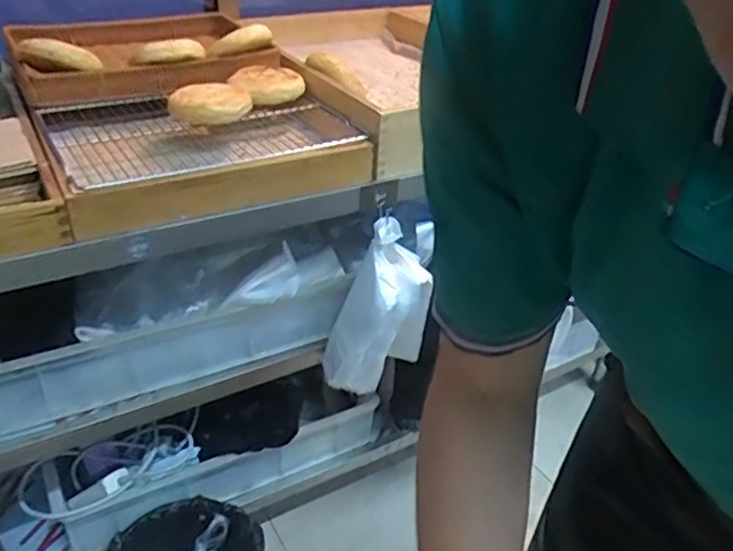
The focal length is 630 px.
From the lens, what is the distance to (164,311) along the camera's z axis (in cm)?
95.5

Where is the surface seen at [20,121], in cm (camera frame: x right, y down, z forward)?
(-51.2, -22.8, 93.2)

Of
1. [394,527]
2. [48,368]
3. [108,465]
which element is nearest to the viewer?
[48,368]

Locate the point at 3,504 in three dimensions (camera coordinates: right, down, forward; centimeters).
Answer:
(-70.4, 44.4, 122.2)

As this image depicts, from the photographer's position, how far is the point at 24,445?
89.5 cm

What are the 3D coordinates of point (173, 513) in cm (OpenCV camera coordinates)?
(-34.0, 41.9, 110.7)

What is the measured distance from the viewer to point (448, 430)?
0.410 metres

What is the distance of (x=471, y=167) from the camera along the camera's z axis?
28.3 centimetres

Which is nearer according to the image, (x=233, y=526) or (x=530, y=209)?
(x=530, y=209)

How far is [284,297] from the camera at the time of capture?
99.3 cm

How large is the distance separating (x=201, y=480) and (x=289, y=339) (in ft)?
1.070

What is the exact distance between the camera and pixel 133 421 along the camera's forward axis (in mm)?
977

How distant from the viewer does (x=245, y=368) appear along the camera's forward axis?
40.37 inches

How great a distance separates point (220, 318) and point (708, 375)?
2.657 ft

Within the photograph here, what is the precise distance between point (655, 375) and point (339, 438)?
1080mm

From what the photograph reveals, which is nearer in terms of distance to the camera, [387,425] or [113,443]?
[113,443]

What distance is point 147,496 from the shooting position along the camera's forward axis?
1078 millimetres

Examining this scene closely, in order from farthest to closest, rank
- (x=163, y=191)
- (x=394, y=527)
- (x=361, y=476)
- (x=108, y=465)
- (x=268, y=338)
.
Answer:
(x=361, y=476)
(x=394, y=527)
(x=108, y=465)
(x=268, y=338)
(x=163, y=191)

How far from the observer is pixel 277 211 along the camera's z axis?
2.925ft

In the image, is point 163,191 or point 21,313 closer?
point 163,191

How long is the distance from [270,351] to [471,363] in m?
0.674

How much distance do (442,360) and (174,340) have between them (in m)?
0.629

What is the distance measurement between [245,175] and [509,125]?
0.593m
